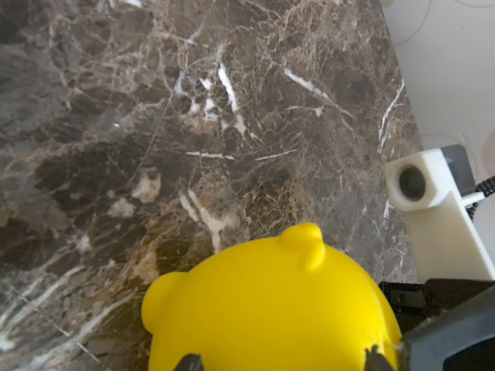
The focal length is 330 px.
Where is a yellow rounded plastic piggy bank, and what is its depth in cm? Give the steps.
Pixel: (280, 311)
Edge pixels: (150, 351), (395, 351)
Size in the image = 395 - 150 = 245 px
Real size: about 8.6 cm
Depth = focal length * real size / size in the image = 330 * 8.6 / 245 = 11.6 cm
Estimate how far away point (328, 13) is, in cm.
27.1
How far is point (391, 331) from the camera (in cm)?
12.2
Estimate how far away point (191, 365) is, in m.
0.090
